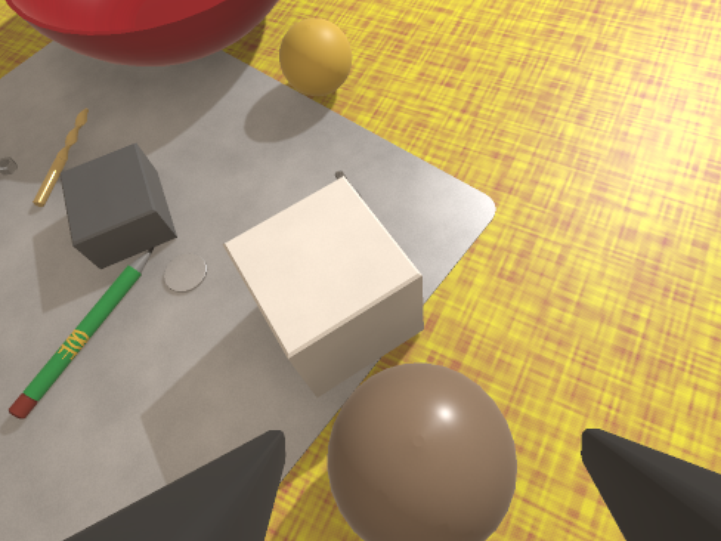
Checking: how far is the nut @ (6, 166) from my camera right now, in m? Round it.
approximately 0.32 m
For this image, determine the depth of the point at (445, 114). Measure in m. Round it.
approximately 0.31 m
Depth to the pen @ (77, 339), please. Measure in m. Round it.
approximately 0.26 m
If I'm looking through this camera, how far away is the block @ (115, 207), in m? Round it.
approximately 0.27 m
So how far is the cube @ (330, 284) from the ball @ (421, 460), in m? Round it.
approximately 0.07 m
